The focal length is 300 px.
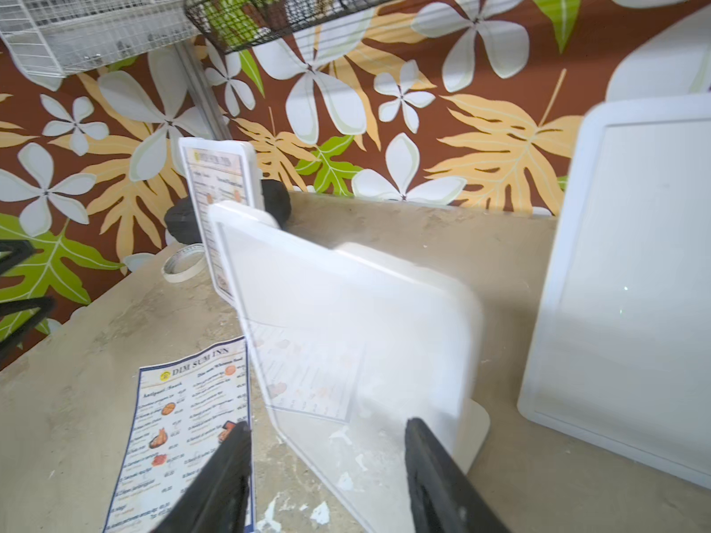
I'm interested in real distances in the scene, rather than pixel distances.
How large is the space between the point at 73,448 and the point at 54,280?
359 mm

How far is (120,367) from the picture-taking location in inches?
15.26

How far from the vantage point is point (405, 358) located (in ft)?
0.365

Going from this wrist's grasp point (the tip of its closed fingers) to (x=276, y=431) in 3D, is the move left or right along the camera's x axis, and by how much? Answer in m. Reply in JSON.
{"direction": "left", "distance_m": 0.070}

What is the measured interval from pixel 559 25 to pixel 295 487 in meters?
0.517

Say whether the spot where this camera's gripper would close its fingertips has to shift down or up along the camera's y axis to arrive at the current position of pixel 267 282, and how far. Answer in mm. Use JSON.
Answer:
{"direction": "up", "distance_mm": 42}

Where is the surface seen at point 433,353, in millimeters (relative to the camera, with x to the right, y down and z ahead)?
(25, 26, 101)

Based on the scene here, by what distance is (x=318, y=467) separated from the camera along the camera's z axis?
246 millimetres

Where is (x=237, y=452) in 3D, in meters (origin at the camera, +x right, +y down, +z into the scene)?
(-0.032, 0.046, 0.077)

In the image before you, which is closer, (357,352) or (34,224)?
(357,352)

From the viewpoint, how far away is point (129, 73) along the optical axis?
556 mm

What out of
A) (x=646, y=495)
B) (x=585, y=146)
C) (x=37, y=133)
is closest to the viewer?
(x=585, y=146)

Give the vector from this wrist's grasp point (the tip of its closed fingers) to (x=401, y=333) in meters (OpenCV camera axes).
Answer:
(0.024, -0.028, 0.013)

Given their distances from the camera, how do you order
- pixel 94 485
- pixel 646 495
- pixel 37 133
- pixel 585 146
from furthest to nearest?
pixel 37 133 > pixel 94 485 > pixel 646 495 > pixel 585 146

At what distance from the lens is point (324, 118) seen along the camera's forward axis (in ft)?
1.886

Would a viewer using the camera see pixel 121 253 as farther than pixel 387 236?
Yes

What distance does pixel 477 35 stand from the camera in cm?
39.3

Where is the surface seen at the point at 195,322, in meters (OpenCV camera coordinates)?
(-0.241, 0.079, 0.426)

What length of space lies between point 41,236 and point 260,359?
569 mm

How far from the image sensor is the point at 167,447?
0.295 metres

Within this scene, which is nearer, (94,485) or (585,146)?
(585,146)

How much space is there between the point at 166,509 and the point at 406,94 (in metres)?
0.564

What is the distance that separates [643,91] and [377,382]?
43.8 centimetres

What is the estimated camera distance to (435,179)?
53.8 cm

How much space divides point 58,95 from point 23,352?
0.436 meters

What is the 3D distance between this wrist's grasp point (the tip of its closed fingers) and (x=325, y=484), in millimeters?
195

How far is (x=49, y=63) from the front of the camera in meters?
0.361
